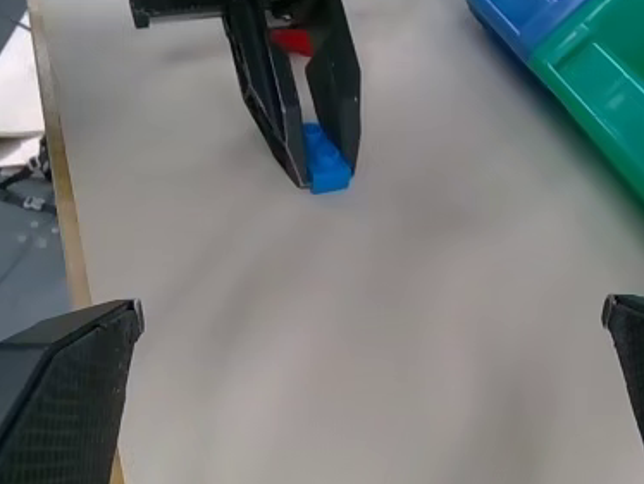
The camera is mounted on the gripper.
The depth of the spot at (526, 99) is 325 millimetres.
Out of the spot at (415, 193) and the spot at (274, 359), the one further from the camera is the spot at (415, 193).
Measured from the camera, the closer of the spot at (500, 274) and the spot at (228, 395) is the spot at (228, 395).
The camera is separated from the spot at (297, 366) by 203 millimetres.
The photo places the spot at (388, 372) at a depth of 204 millimetres.
